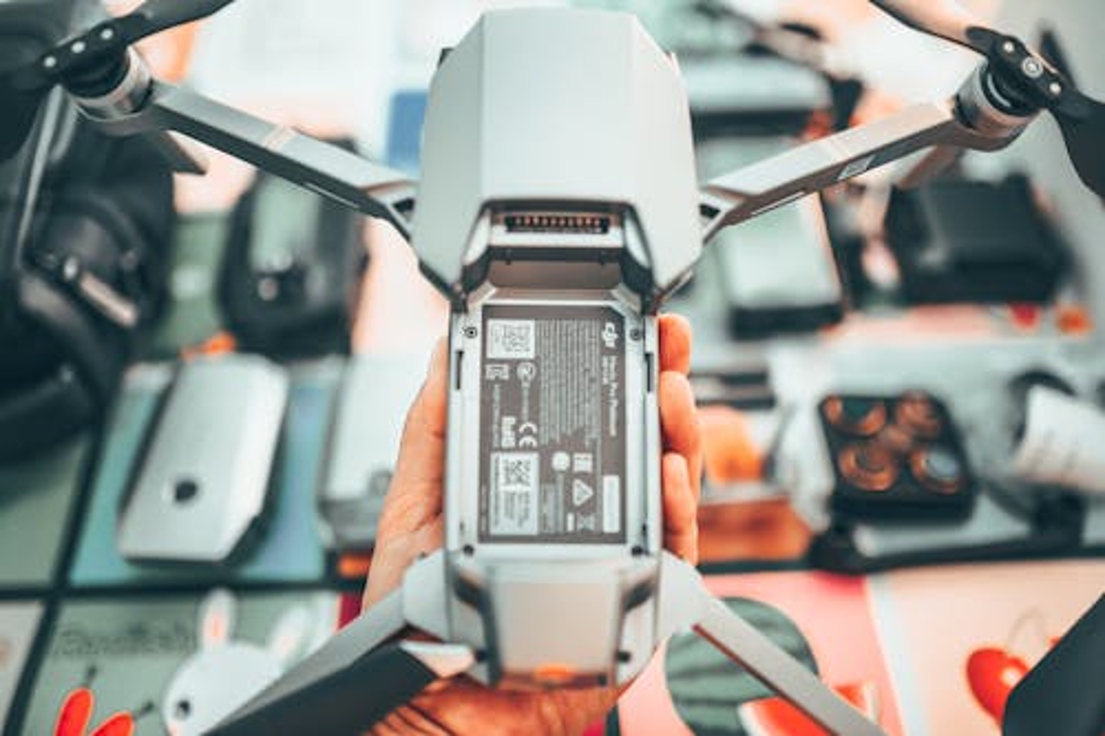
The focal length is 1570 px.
the drone arm near (255, 146) range from camera ... 47.5 centimetres
